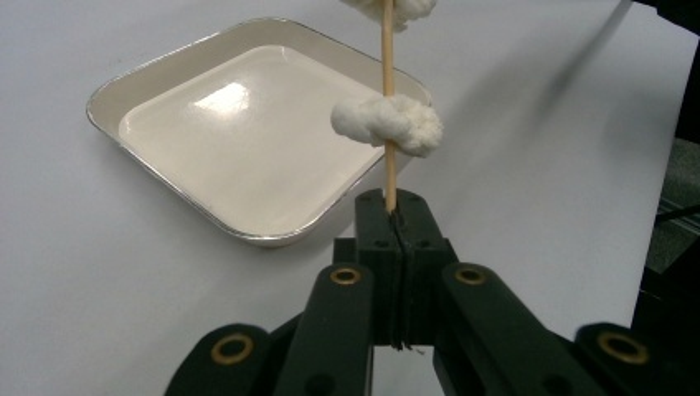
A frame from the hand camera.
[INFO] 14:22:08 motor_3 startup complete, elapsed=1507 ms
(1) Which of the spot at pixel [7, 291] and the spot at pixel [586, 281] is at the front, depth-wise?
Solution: spot at pixel [7, 291]
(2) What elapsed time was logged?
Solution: 1507 ms
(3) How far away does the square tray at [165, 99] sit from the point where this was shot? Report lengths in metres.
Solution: 0.219
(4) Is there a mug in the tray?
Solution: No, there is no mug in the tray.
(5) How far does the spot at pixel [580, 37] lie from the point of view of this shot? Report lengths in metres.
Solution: 0.327
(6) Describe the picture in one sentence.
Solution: A black gripper holds a thin wooden stick with fluffy white lumps on it, beside a shallow, pale tray on a white surface.
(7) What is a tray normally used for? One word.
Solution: Holding
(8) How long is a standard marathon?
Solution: A standard marathon is about 42.2 kilometres long.
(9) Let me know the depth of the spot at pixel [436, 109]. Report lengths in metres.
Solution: 0.241
